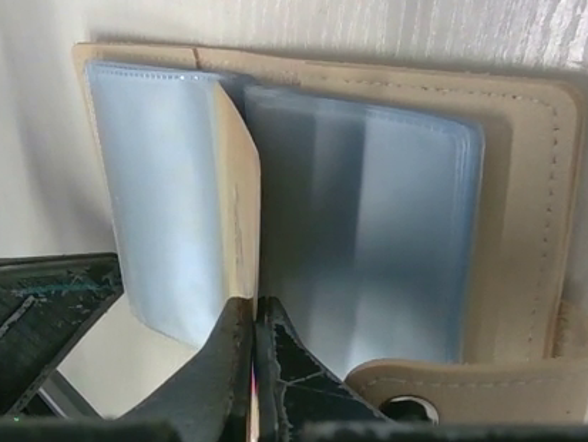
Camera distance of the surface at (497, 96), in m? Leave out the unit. 0.109
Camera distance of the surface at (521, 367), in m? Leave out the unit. 0.109
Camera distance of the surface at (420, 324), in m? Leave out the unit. 0.134
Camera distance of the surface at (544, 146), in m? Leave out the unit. 0.106
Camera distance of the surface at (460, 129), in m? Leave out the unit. 0.112
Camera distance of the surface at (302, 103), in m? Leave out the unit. 0.136
